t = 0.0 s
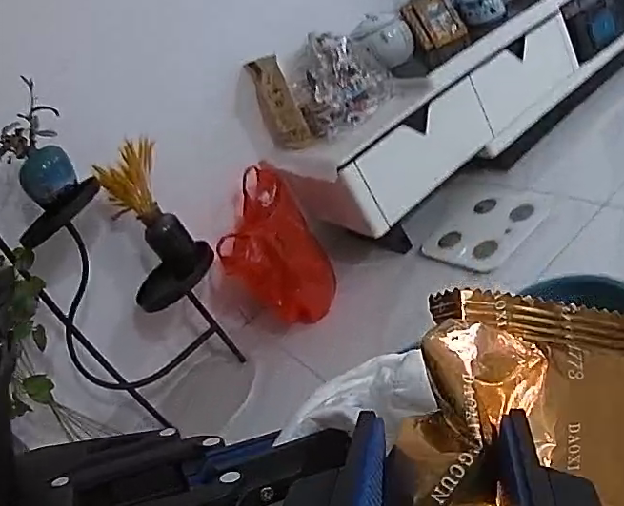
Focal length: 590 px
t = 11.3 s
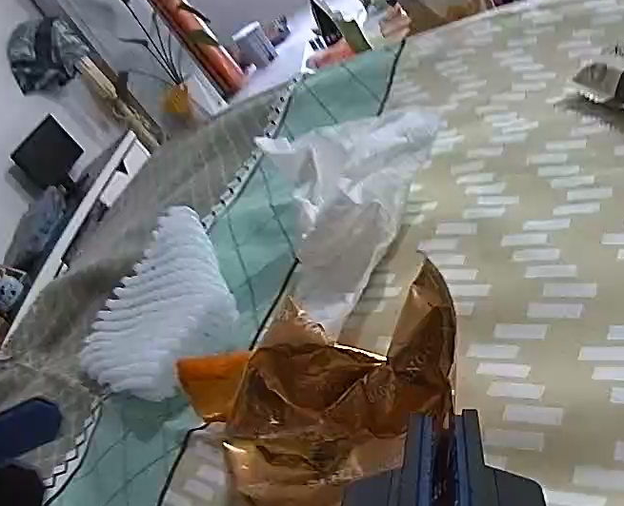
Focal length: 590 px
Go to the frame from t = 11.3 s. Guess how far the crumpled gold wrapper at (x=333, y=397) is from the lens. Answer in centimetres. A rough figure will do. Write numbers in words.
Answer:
fourteen centimetres
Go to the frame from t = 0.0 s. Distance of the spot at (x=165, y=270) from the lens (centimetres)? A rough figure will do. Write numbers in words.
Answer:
one hundred forty-two centimetres
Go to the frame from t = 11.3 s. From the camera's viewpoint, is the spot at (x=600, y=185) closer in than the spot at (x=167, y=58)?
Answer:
yes
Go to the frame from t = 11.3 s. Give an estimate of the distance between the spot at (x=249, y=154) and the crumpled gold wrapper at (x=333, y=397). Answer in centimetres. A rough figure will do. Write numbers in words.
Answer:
twenty-four centimetres
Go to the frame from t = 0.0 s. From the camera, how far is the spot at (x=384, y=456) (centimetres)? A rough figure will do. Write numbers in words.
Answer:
eleven centimetres
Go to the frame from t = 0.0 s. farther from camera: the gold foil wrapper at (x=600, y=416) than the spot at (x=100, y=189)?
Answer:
no
